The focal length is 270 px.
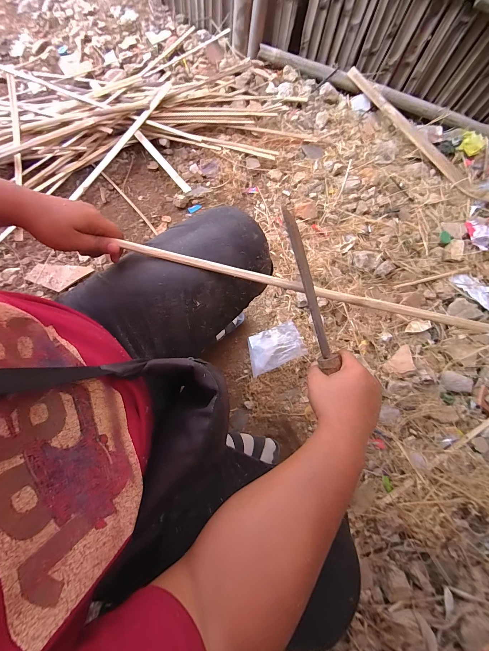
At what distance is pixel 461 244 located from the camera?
0.918 m

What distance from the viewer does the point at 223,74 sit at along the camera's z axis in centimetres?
103.2

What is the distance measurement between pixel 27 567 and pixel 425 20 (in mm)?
1552

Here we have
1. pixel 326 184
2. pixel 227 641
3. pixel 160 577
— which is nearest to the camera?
pixel 227 641

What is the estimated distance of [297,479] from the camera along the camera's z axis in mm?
283

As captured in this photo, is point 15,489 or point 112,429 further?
point 112,429

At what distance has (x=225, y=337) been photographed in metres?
0.814

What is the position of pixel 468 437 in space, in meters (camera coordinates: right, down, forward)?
(0.572, 0.290, 0.730)

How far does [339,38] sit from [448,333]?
3.655 feet

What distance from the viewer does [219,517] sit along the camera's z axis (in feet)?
0.934

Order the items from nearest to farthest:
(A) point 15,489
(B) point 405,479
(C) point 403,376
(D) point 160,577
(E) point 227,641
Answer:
(A) point 15,489, (E) point 227,641, (D) point 160,577, (B) point 405,479, (C) point 403,376

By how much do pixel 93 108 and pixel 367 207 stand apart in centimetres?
100.3

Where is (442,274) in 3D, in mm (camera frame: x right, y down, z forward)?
(615, -161, 885)

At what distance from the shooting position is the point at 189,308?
403 mm

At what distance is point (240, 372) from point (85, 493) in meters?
0.565

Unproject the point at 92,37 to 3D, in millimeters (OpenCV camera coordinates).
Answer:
(-617, -1155, 1039)

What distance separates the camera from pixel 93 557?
0.656 ft

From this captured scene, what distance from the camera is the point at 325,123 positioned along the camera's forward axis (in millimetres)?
1057

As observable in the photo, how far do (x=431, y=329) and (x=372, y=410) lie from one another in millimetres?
646

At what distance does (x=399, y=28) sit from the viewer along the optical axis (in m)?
0.939

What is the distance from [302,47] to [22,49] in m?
1.146

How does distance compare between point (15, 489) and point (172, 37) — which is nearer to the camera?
point (15, 489)
